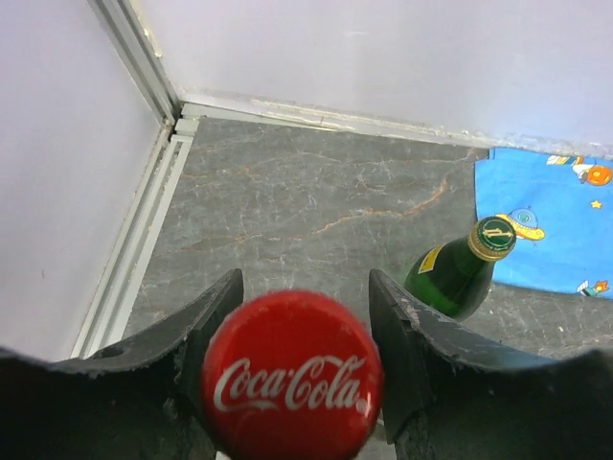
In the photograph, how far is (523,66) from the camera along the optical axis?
38.5 centimetres

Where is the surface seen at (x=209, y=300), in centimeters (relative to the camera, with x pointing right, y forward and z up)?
(-3.0, 11.0, -2.1)

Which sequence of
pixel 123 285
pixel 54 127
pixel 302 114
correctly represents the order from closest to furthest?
pixel 54 127
pixel 123 285
pixel 302 114

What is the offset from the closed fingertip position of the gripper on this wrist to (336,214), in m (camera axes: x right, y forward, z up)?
(0.032, 0.309, 0.038)

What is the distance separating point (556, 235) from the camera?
1.398 ft

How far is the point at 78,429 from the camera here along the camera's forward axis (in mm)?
49

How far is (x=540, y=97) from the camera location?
41.2 cm

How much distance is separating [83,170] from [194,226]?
0.138 metres

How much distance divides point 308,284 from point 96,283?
0.274 m

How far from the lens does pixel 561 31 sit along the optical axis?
34.8cm

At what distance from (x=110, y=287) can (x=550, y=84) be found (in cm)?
56.0

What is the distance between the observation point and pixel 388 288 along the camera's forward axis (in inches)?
4.81

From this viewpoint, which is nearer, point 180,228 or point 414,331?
point 414,331

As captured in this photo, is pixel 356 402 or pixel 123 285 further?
pixel 123 285

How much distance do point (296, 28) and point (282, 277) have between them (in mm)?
275

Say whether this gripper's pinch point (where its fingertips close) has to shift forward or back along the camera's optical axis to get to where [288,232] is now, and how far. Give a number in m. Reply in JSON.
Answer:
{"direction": "forward", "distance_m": 0.302}

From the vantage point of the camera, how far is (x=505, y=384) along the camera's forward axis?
4.8 centimetres

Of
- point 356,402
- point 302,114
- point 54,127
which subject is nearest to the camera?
point 356,402

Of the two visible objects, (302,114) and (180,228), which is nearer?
(180,228)

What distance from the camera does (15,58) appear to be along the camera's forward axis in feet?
1.052

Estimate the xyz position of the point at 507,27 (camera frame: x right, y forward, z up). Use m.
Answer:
(0.187, 0.354, 0.194)

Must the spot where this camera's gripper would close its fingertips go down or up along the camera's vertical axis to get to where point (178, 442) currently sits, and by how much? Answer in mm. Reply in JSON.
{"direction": "down", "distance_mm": 25}

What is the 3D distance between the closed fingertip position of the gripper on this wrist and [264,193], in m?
0.336

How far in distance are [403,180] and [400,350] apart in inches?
15.62

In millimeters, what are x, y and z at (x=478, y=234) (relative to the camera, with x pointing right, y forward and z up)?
(108, 242, -3)

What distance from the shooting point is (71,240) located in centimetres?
42.1

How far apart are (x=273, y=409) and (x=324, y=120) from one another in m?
0.474
